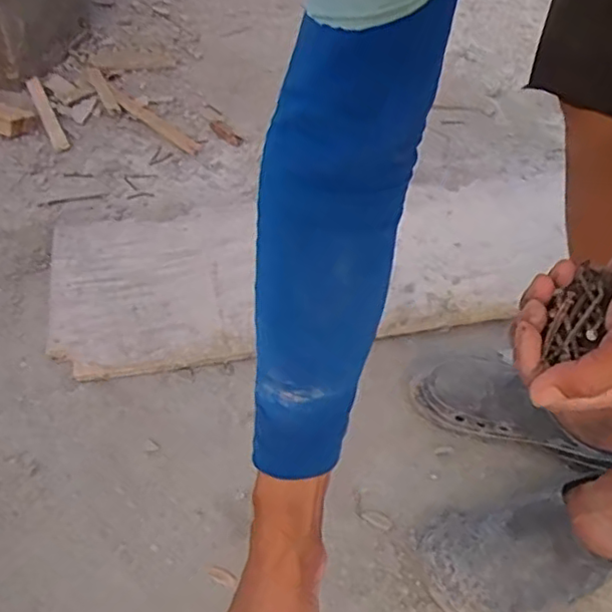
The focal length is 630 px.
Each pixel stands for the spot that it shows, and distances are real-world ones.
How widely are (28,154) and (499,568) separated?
3.234 ft

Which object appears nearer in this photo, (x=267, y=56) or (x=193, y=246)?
(x=193, y=246)

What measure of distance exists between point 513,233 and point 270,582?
73.3 centimetres

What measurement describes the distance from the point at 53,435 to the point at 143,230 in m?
0.35

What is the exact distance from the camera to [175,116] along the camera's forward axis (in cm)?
122.6

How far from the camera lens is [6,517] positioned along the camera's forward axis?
25.90 inches

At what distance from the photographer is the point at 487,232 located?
96.5 cm

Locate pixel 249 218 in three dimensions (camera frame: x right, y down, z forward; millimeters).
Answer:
(-87, -135, 978)

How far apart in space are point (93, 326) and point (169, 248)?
0.568 ft

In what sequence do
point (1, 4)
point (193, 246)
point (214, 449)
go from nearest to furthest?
point (214, 449) → point (193, 246) → point (1, 4)

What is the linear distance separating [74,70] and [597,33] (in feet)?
3.67

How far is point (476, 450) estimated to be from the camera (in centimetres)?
72.5

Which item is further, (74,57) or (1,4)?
(74,57)

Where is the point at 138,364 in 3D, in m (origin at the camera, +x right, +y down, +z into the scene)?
(-0.207, 0.073, 0.783)

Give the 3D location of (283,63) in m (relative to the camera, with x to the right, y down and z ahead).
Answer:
(-0.050, -0.535, 1.406)

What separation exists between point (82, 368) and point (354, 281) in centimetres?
52.7

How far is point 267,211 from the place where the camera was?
347 mm

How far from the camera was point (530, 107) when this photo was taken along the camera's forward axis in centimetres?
122.2

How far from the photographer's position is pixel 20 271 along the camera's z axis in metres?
0.89

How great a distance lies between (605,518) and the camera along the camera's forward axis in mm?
580

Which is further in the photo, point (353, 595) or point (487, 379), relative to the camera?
point (487, 379)

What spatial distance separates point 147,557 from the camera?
0.64m

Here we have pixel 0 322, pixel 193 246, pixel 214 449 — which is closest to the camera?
pixel 214 449
